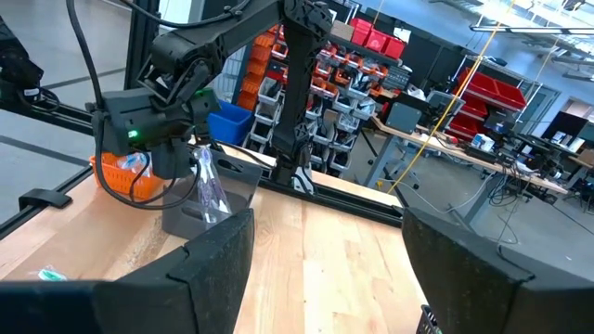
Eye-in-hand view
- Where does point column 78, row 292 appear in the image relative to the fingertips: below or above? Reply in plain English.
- Point column 78, row 292 appears below the fingertips in the image.
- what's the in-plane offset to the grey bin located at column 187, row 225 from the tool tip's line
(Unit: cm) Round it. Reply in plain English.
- 19 cm left and 20 cm down in the gripper's own frame.
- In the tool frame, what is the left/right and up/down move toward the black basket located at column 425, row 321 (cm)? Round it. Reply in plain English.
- To line the gripper up with the black basket located at column 425, row 321 in its own frame, it should move 18 cm right and 32 cm down.
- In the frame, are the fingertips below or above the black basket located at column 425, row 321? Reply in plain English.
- The fingertips appear above the black basket located at column 425, row 321 in the frame.
